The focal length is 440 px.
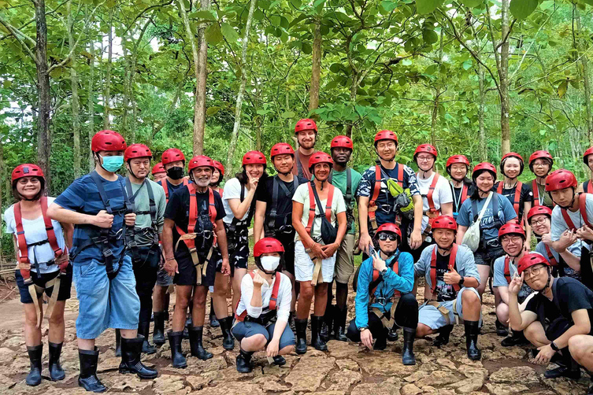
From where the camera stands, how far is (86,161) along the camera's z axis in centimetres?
1504

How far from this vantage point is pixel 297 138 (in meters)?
5.72

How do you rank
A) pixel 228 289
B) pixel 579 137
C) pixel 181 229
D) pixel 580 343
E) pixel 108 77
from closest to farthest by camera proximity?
pixel 580 343 → pixel 181 229 → pixel 228 289 → pixel 108 77 → pixel 579 137

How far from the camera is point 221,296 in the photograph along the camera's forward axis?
5308mm

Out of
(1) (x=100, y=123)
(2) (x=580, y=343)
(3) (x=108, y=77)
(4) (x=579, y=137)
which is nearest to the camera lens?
(2) (x=580, y=343)

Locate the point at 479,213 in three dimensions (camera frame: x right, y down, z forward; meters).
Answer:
(2.26, 0.20, 5.48)

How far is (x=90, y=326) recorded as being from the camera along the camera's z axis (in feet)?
13.4

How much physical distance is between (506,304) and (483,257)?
613mm

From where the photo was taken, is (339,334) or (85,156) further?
(85,156)

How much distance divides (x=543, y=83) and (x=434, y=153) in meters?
7.45

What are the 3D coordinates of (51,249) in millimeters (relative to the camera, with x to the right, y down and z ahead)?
(-2454, 525, 4441)

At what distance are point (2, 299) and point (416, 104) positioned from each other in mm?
12916

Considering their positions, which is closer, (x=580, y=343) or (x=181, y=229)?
(x=580, y=343)

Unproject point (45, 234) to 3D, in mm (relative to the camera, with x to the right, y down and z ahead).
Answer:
(-2504, 365, 4417)

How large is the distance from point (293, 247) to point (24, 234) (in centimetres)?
283

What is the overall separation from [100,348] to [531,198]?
19.0ft

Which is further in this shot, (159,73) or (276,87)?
(159,73)

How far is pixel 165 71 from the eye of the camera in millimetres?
15074

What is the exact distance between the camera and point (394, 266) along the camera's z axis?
16.2 feet

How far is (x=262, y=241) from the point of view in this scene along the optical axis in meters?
4.57

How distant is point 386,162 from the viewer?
5433mm

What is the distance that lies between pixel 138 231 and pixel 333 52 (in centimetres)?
566

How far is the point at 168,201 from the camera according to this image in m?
5.24
